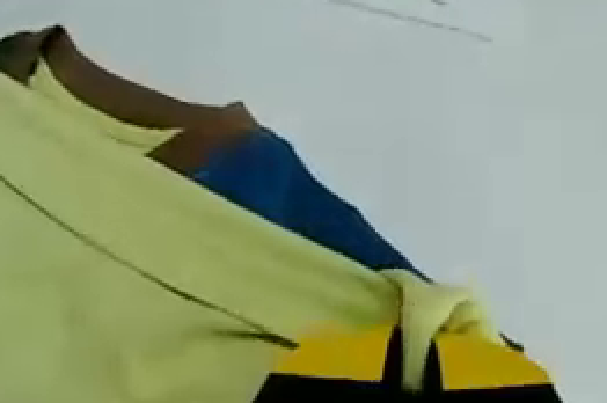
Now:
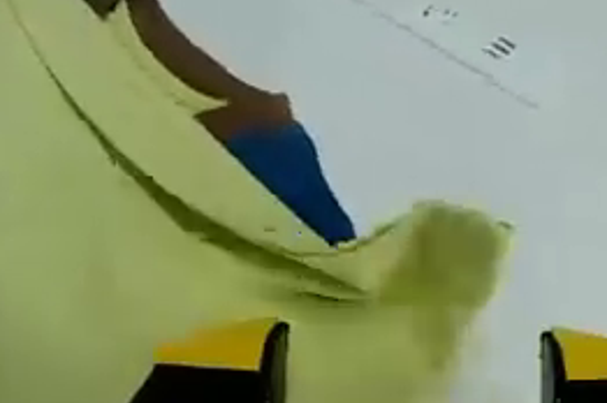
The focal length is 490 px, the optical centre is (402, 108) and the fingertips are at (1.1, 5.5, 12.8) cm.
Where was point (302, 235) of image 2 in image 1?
[308, 248]
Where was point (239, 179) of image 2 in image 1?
[214, 211]
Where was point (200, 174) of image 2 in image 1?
[171, 224]
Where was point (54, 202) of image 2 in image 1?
[29, 304]
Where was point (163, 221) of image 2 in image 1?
[142, 284]
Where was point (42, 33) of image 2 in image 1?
out of view
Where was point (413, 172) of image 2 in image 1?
[388, 145]
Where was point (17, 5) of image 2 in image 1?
out of view
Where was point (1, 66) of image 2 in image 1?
out of view
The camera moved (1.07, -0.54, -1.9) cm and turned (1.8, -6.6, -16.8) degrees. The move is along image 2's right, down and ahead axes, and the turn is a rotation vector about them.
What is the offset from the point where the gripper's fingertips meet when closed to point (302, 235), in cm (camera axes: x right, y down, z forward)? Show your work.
In image 1: (308, 248)
Lens distortion: small
Corrected for the turn = (308, 248) rotated by (-1.8, 6.6, 16.8) degrees = (326, 237)
Parallax in x = 326 - 302 = 24 px
Pixels from centre = 326 - 402 = -76 px
Depth = (focal length * move right - pixels from centre * move ahead) / parallax = (490 * 1.07 - (-76) * (-1.9)) / 24 = (524.3 - 144.4) / 24 = 379.9 / 24 = 15.8 cm
Right of the camera: about -3.4 cm
Down from the camera: about 4.3 cm
From the fingertips = (right, down, depth) - fingertips = (-3.4, 4.3, 15.8) - (1.1, 5.5, 12.8) = (-4.5, -1.2, 3.0) cm
Would closing now pinch that exact spot? no
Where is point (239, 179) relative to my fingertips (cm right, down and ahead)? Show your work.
In image 1: (214, 211)
Lens distortion: too large to triangulate
Depth: about 16.8 cm
Right of the camera: about -5.8 cm
Down from the camera: about 2.6 cm
From the fingertips = (right, down, depth) - fingertips = (-5.8, 2.6, 16.8) - (1.1, 5.5, 12.8) = (-6.9, -2.9, 4.0) cm
Would closing now pinch that exact spot? no
